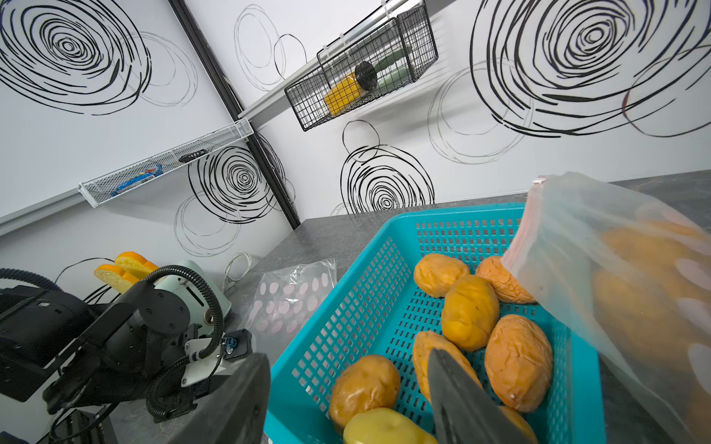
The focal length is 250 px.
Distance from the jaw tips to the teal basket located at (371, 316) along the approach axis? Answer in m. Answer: 0.209
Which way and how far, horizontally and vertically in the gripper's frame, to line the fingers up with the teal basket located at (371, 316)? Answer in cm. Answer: 3.2 to the right; 19.7 down
